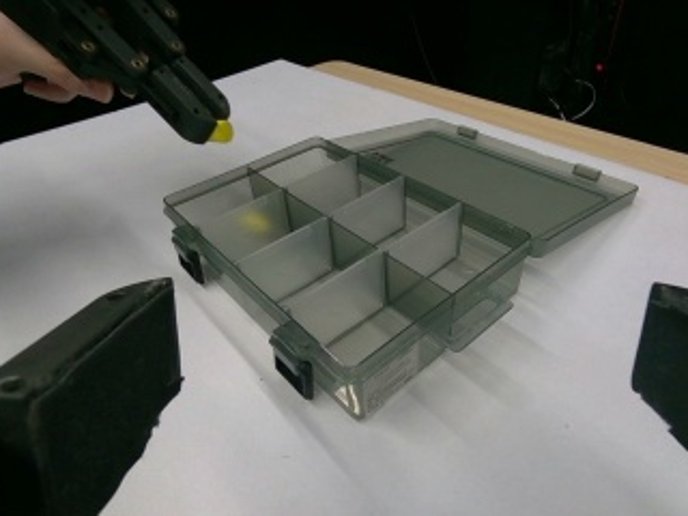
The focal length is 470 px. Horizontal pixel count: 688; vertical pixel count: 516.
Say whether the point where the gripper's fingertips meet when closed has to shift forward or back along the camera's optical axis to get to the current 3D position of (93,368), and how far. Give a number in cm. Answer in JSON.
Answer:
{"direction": "back", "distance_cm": 4.8}

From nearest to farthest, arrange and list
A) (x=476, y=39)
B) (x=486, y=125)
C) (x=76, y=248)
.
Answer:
(x=76, y=248), (x=486, y=125), (x=476, y=39)

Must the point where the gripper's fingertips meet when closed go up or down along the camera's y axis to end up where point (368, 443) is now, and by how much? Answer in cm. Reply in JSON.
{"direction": "down", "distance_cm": 7.6}

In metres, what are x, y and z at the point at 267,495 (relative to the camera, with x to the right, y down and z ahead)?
(-0.032, 0.099, 0.195)

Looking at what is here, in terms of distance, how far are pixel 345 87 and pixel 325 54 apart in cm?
80.5

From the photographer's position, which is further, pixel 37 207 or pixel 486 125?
pixel 486 125

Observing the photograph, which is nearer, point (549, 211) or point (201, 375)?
point (201, 375)

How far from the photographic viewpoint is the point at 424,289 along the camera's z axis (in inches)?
9.20

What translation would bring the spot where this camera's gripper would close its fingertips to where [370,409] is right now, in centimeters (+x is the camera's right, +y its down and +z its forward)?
(0.0, 6.4, 10.3)

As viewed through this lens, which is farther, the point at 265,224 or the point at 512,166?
the point at 512,166

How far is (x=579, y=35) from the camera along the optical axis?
144.4 centimetres

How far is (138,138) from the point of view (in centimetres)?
52.1

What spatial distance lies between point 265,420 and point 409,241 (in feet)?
0.394

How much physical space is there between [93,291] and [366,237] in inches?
7.29

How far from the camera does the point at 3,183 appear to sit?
467mm

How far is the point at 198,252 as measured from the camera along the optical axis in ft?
0.931

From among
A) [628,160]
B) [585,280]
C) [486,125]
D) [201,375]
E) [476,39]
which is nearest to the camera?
[201,375]

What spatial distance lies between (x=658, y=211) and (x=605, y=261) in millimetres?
76

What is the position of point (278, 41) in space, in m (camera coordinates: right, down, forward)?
(-0.167, -0.555, 1.202)

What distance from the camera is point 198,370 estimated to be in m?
0.251

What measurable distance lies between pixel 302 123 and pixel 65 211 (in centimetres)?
24.0

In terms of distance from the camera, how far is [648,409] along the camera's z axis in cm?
20.6

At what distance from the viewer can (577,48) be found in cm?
147.0

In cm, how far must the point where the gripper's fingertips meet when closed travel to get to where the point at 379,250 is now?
13.4

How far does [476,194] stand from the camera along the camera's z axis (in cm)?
35.2

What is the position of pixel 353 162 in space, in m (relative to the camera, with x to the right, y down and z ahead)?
(0.007, -0.069, 0.337)

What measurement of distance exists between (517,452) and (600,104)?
151.9 centimetres
